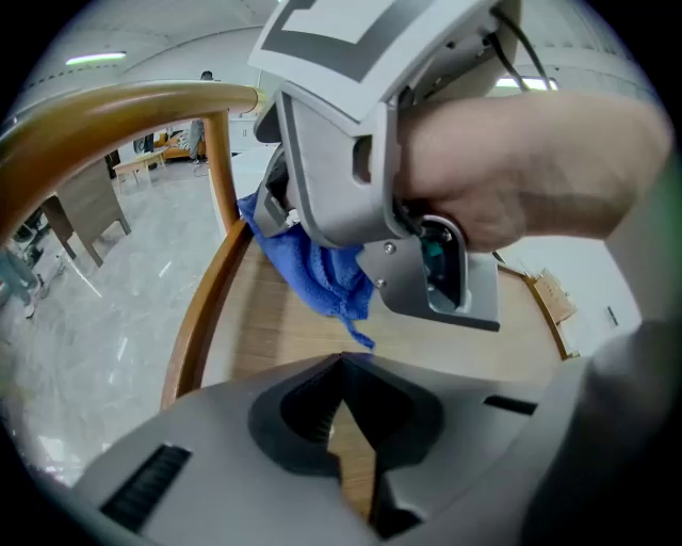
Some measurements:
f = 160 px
From this vantage point, how far off is the surface at [282, 320]?
a: 0.533 m
b: 0.249 m
c: 1.141 m
d: 0.117 m

d: 0.117 m

The surface at [391, 319] is it farther from camera than the surface at [226, 318]?
a: No
b: Yes

b: Yes

Give the 3D distance separating the surface at [229, 165] and the surface at [280, 265].
a: 0.103 m
b: 0.461 m
c: 0.978 m
d: 0.218 m

a: 0.103 m

Distance between the surface at [280, 215] and the surface at [391, 319] please
a: 0.082 m
b: 0.123 m

b: 0.123 m

